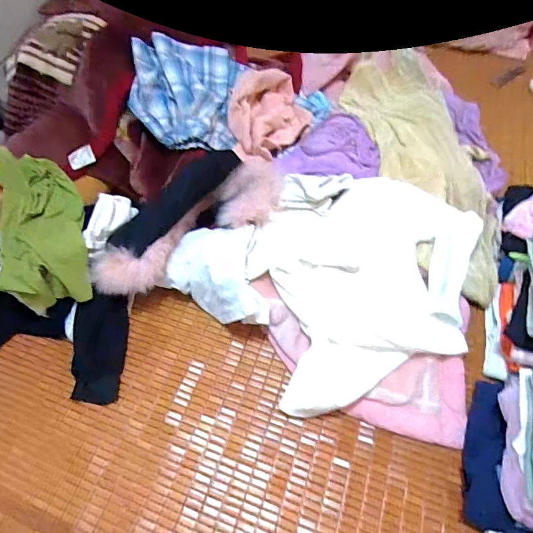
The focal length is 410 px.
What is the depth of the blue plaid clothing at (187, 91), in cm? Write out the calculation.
Endpoints: (134, 67), (246, 67)
Actual span ≈ 30.9 cm
Span in pixels = 246 - 134 = 112 px
Depth = focal length * actual span / span in pixels = 410 * 30.9 / 112 = 113.1 cm
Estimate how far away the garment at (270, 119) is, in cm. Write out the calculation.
Endpoints: (270, 68), (270, 159)
Actual span ≈ 25.0 cm
Span in pixels = 159 - 68 = 91 px
Depth = focal length * actual span / span in pixels = 410 * 25.0 / 91 = 112.6 cm
